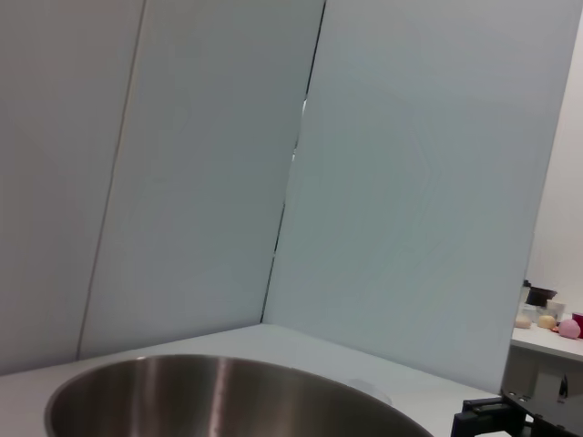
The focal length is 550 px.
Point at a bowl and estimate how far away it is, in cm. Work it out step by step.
Position in the image: (167, 395)
Opposite edges: (53, 396), (367, 396)
Span in pixels = 367 - 53 = 314 px
Physical span ≈ 19.8 cm
Distance = focal length × physical span / span in pixels = 550 × 19.8 / 314 = 34.7 cm
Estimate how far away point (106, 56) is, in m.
0.563
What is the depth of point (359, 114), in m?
0.910
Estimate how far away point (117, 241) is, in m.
0.631
